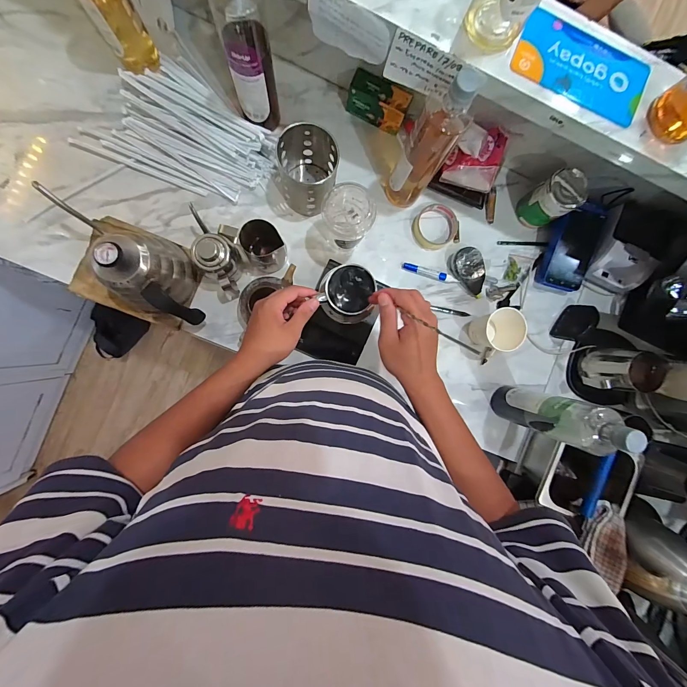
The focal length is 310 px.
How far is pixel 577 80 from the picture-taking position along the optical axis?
0.41m

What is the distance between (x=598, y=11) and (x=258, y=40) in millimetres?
708

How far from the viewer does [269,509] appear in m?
0.21

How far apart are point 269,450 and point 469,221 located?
1.979 ft

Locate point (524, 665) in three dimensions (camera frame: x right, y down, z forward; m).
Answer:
(0.096, 0.170, 0.167)

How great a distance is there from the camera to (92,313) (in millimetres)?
1284

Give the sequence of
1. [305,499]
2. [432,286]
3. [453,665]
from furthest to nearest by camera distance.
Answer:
[432,286], [305,499], [453,665]

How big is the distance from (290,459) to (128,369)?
1463 millimetres

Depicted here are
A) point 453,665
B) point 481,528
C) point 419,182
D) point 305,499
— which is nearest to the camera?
point 453,665

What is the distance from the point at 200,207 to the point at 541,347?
743 millimetres

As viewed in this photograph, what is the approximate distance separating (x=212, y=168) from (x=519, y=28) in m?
0.51

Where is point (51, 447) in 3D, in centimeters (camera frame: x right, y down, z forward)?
(-121.7, 43.3, 131.5)

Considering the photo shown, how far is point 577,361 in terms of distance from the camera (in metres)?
0.67

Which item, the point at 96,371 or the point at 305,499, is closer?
the point at 305,499

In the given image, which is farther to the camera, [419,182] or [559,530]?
[419,182]

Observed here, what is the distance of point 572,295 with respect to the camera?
665 millimetres

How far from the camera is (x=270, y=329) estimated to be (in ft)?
1.41

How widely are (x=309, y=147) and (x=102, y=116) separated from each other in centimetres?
38.8

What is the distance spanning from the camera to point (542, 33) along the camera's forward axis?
40.2 cm

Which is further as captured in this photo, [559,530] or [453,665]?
[559,530]

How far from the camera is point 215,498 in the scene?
0.21 meters

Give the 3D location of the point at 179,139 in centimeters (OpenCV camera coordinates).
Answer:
(-30.3, -37.7, 58.1)

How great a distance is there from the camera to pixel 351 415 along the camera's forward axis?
1.064 ft
